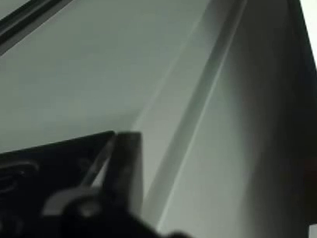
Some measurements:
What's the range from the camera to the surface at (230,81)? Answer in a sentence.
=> Seen from the camera, the surface at (230,81) lies at a depth of 626 millimeters.
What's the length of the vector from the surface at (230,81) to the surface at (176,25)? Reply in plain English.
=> Straight-line distance, the surface at (230,81) to the surface at (176,25): 92 millimeters.
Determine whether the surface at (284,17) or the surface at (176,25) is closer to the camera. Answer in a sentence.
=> Of the surface at (284,17) and the surface at (176,25), the lower depth value goes to the surface at (176,25).
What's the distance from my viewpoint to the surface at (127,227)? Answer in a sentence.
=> Looking through the camera, the surface at (127,227) is about 111 millimeters away.
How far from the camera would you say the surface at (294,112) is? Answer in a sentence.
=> Measured from the camera, the surface at (294,112) is 968 millimeters away.
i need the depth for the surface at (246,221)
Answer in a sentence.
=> In camera coordinates, the surface at (246,221) has a depth of 589 millimeters.
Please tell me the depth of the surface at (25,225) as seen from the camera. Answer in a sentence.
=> Along the camera's viewing axis, the surface at (25,225) is 120 millimeters out.
